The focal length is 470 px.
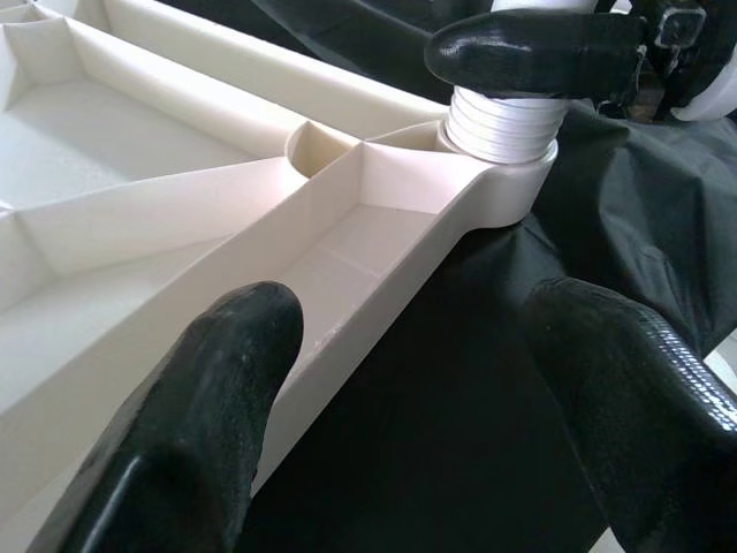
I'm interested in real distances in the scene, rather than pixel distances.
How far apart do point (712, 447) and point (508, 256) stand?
0.170 meters

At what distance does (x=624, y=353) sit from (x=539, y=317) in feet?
0.078

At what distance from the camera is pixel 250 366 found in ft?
0.231

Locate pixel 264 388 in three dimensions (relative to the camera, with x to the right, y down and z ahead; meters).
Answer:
(-0.018, 0.019, 0.077)

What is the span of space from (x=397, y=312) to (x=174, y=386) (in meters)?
0.123

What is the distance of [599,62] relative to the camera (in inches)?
5.89

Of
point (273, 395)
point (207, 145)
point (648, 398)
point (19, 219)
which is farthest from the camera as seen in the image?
point (207, 145)

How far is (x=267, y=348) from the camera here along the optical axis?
0.077 meters

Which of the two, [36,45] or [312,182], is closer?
[312,182]

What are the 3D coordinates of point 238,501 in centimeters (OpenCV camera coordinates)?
(-2.0, 3.5, 7.1)

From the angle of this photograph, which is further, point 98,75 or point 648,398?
point 98,75

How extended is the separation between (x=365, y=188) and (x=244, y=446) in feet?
0.481

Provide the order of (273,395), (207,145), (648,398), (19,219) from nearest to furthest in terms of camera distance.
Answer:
(648,398) → (273,395) → (19,219) → (207,145)

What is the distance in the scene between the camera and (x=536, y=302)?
95 mm

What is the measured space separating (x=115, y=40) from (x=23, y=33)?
0.164 ft

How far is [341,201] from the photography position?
0.633ft

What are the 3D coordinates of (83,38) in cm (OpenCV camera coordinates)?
(-15.6, -12.8, 25.2)

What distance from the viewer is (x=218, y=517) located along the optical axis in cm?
6.3

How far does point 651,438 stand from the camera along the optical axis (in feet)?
0.201

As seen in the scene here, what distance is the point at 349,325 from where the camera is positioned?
0.443ft

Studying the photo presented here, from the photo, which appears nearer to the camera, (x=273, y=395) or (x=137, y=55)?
(x=273, y=395)

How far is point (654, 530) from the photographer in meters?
0.061

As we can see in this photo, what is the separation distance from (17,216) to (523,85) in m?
0.171
